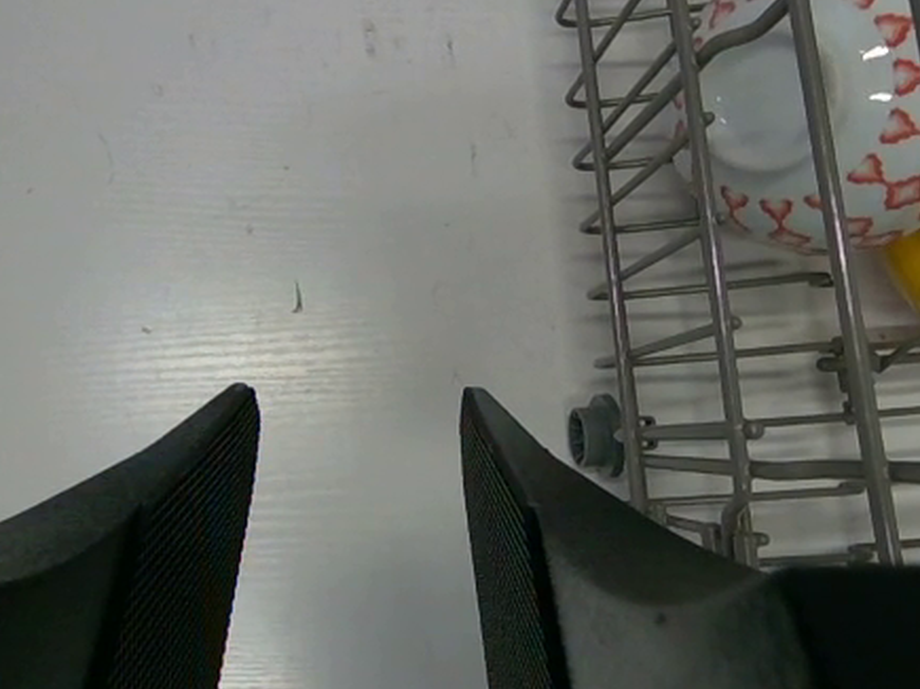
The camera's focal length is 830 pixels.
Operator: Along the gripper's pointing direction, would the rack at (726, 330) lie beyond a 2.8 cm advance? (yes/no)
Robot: Yes
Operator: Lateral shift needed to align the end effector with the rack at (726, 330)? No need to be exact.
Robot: 10 cm to the right
